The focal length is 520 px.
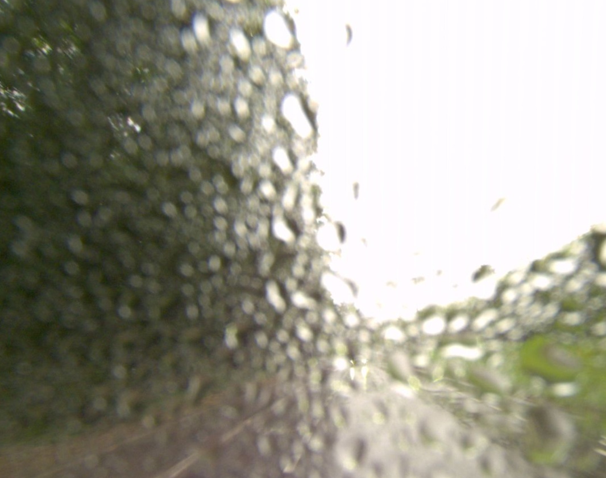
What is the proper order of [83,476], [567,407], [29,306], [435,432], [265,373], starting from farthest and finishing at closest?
[265,373]
[567,407]
[435,432]
[29,306]
[83,476]

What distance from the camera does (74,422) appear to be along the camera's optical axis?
9712 mm

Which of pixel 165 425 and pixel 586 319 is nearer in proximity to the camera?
pixel 165 425

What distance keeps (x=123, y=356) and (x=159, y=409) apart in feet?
5.38

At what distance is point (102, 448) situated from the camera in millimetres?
8415

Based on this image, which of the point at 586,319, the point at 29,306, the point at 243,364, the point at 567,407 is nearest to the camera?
the point at 29,306

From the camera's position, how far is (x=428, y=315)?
50.6m

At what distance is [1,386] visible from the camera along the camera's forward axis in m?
7.53

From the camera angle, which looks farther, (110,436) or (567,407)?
(567,407)

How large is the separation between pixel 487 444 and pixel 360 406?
21.3ft

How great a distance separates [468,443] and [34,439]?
6848 millimetres

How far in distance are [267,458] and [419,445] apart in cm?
252

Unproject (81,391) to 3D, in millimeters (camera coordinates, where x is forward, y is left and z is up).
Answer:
(8586, 3613, -2547)

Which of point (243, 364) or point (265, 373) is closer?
point (243, 364)

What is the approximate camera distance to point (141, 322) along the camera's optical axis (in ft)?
33.3

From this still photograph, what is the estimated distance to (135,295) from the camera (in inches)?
369

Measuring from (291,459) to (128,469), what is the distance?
2.32m

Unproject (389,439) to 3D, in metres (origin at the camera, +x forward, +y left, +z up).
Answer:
(8.66, -1.57, -3.57)

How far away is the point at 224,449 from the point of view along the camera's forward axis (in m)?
8.58

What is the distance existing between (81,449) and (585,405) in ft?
32.0

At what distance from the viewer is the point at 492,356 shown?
23.4m

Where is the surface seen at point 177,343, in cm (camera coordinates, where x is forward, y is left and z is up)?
(1250, 295, -255)

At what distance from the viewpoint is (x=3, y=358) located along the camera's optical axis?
7923 millimetres
